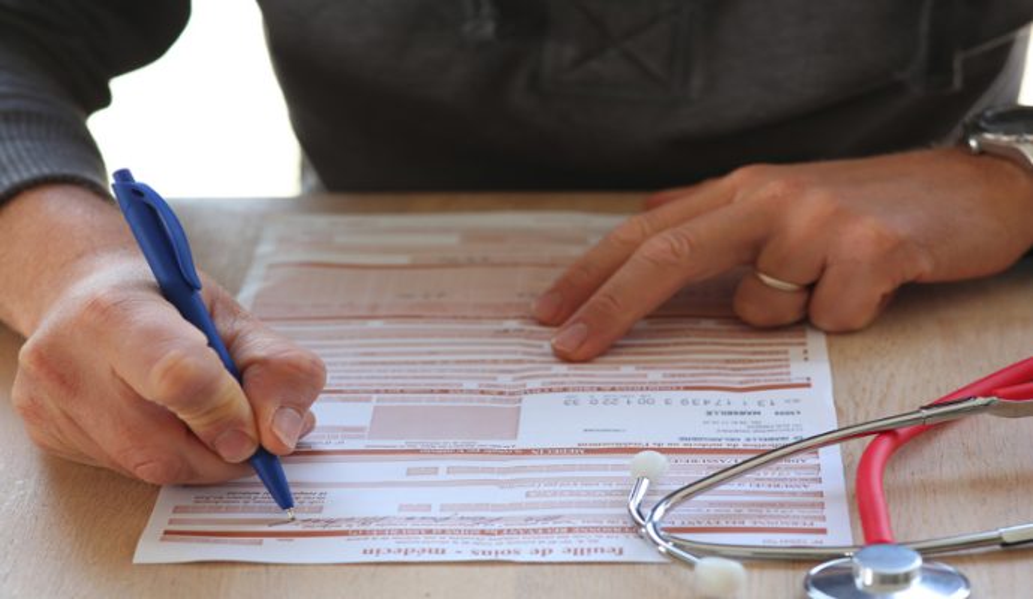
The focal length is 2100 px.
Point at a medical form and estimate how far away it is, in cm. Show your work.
Position in the image: (506, 411)
Endpoints: (165, 488), (830, 423)
Size in pixels = √((830 - 165)² + (488 - 423)²) = 668 px
Actual size ≈ 21.6 cm
Depth = focal length · actual size / size in pixels = 2100 · 21.6 / 668 = 67.9 cm
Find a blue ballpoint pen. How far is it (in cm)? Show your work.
Position in the image: (186, 292)
Endpoints: (123, 169), (291, 517)
Size in pixels = √((291 - 123)² + (517 - 169)²) = 386 px
Actual size ≈ 11.7 cm
Depth = focal length · actual size / size in pixels = 2100 · 11.7 / 386 = 63.7 cm
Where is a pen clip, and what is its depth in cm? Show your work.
Position in the image: (166, 223)
Endpoints: (126, 171), (199, 289)
Size in pixels = √((199 - 126)² + (289 - 171)²) = 139 px
Actual size ≈ 4.2 cm
Depth = focal length · actual size / size in pixels = 2100 · 4.2 / 139 = 63.5 cm
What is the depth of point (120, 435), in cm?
64.1
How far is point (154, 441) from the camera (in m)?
0.64
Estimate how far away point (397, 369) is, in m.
0.71
